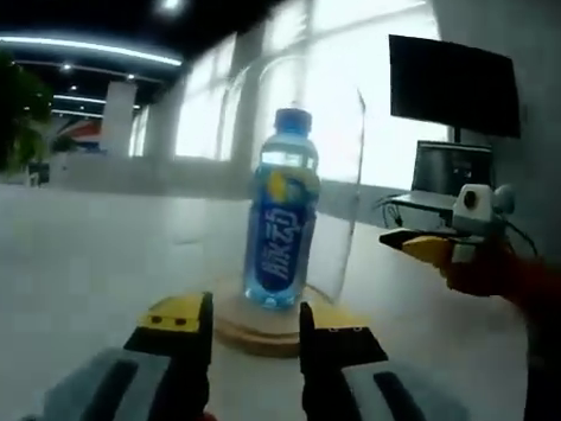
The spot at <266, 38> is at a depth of 2372 millimetres.
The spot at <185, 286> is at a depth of 301 millimetres.
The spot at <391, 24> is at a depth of 1263 millimetres.
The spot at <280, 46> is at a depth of 2194 millimetres.
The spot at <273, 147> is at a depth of 238 millimetres.
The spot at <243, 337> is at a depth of 201 millimetres.
